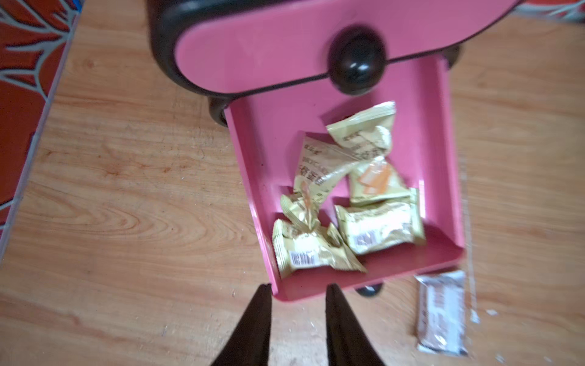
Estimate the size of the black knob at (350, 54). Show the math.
Actual size ≈ 3.2 cm
Opposite edges: (334, 38), (378, 82)
Apparent size = √((378 - 334)² + (82 - 38)²) = 62 px
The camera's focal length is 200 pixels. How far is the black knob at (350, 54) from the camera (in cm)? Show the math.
Distance from the camera = focal length · actual size / apparent size = 200 · 3.2 / 62 = 10.3 cm
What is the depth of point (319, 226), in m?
0.192
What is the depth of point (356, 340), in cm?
6.2
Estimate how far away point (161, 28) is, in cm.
8.7
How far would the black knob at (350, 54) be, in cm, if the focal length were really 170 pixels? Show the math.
Distance from the camera = focal length · actual size / apparent size = 170 · 3.2 / 62 = 8.8 cm
